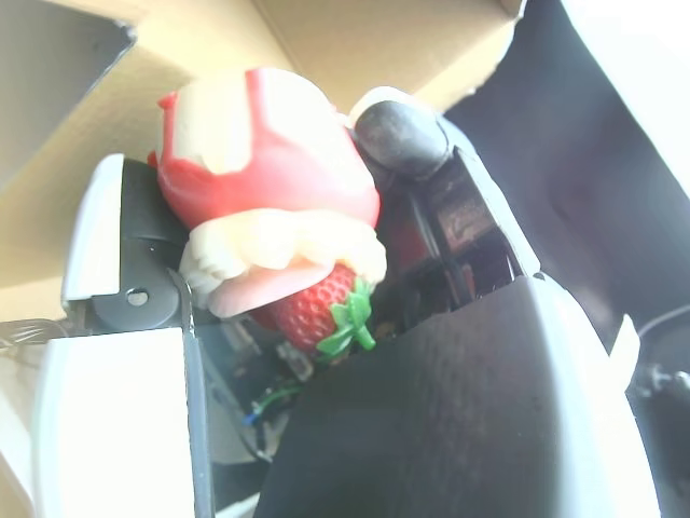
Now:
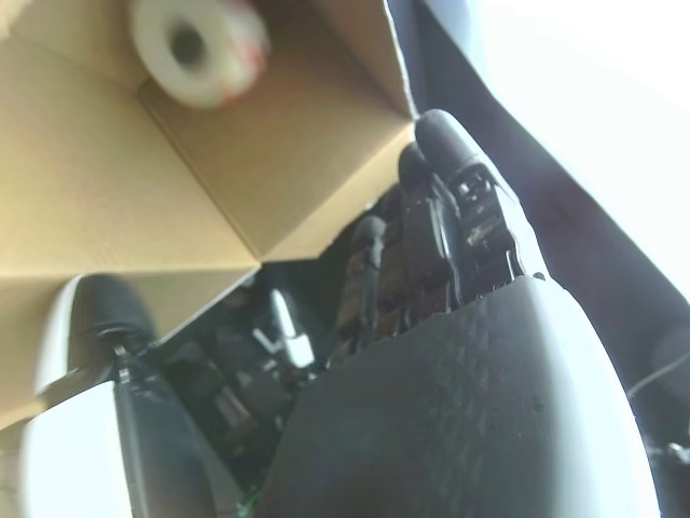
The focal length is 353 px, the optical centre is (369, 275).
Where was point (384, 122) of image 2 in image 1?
[484, 14]
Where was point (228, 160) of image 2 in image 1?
[320, 41]
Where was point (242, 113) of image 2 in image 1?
out of view
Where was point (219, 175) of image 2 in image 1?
[309, 56]
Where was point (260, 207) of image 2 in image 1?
[348, 93]
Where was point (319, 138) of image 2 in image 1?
[416, 26]
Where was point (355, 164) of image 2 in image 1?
[449, 55]
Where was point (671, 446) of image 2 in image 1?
[677, 367]
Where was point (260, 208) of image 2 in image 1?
[348, 94]
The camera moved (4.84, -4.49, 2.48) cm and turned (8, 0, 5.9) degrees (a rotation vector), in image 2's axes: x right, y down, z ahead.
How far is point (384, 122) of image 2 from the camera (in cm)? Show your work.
Match in image 1: (484, 14)
Lens distortion: small
Without the rotation = (484, 14) rotated by (-8, 0, -5.9) degrees = (451, 74)
Disparity in x = 451 − 384 = 67 px
Pixels from centre = 451 − 369 = 82 px
Depth = (focal length × move right − pixels from centre × move ahead) / disparity = (353 × 4.84 − 82 × 2.48) / 67 = (1708.52 − 203.36) / 67 = 1505.16 / 67 = 22.5 cm
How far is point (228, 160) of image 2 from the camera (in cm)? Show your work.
Match in image 1: (320, 41)
Lens distortion: small
Without the rotation = (320, 41) rotated by (-8, 0, -5.9) degrees = (304, 112)
Disparity in x = 304 − 228 = 76 px
Pixels from centre = 304 − 369 = -65 px
Depth = (focal length × move right − pixels from centre × move ahead) / disparity = (353 × 4.84 − (-65) × 2.48) / 76 = (1708.52 − (-161.2)) / 76 = 1869.72 / 76 = 24.6 cm
